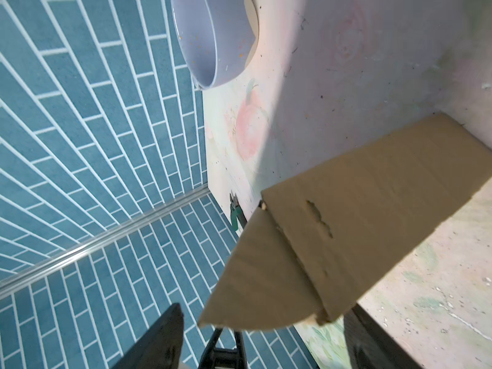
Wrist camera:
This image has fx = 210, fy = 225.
Is the box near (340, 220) less than 5 in from where the fingers end?
yes
